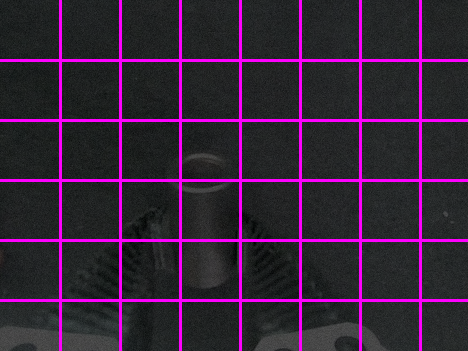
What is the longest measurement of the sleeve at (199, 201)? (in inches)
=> roughly 1.6 inches
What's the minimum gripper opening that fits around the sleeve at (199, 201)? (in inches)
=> roughly 0.7 inches
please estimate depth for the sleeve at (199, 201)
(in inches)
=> roughly 4.1 inches
